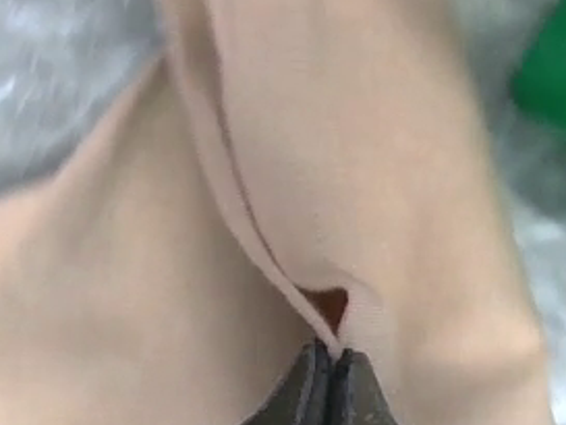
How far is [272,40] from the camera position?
154 millimetres

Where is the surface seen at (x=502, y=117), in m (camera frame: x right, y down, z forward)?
(0.049, -0.021, 0.178)

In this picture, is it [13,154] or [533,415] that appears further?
[533,415]

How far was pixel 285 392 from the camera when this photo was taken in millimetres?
118

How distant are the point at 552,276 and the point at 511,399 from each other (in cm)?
3.4

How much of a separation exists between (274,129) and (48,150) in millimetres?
41

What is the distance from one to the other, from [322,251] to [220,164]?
0.088ft

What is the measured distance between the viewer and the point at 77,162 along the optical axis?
0.154 meters

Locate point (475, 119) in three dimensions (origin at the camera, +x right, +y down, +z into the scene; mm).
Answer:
(40, -19, 167)

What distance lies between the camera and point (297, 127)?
0.522 feet

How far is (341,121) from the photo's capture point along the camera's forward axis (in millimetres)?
161

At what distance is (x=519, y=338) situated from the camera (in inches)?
7.05

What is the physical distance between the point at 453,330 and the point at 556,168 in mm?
47

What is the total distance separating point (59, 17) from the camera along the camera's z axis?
14.7 cm

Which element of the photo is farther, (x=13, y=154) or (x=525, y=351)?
(x=525, y=351)

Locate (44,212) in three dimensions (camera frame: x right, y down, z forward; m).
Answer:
(-0.043, 0.000, 0.153)

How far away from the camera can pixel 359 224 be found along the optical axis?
0.166 meters

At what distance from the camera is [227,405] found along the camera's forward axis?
6.89 inches

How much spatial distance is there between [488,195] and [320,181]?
0.123 feet

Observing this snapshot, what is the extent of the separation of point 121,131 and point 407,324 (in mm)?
71
